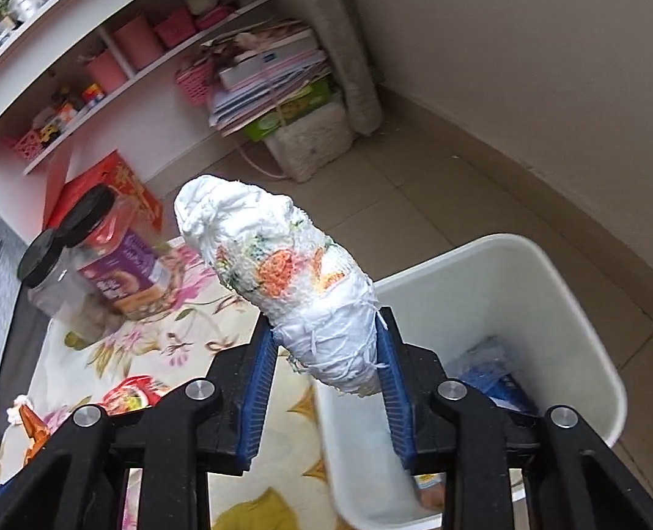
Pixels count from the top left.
Query: distance from camera to pixel column 474, row 92, in cm? Tell me briefly.
Result: Somewhere near 59.3 centimeters.
Query: Find the distance between pixel column 568, row 88 and the camera. Measure in cm. Answer in a sentence.
Result: It's roughly 37.4 centimeters from the lens.
Query: In this image, which is closer: pixel column 521, row 43 or pixel column 275, row 421? Tell me briefly.
Result: Pixel column 275, row 421, it seems.
Query: What is the range offset of pixel column 499, row 172 behind pixel column 372, row 501, in cm? Tell me briefly.
Result: 39.1 centimeters.
